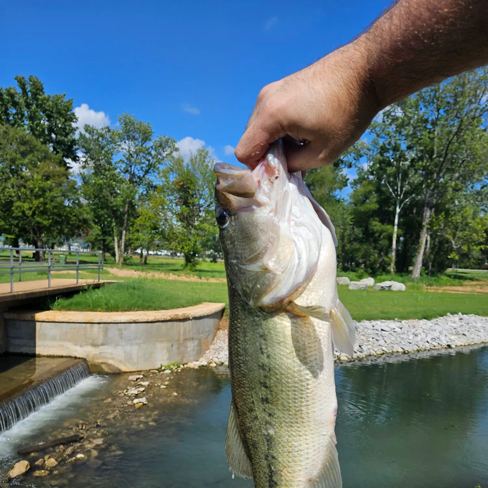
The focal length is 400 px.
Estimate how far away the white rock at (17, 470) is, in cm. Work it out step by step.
Opposite edges: (8, 473), (29, 463)
Real span ≈ 37.4 cm
Apparent span = √((29 - 8)² + (473 - 463)²) = 23 px
Depth = focal length × real span / apparent span = 400 × 37.4 / 23 = 650.4 cm
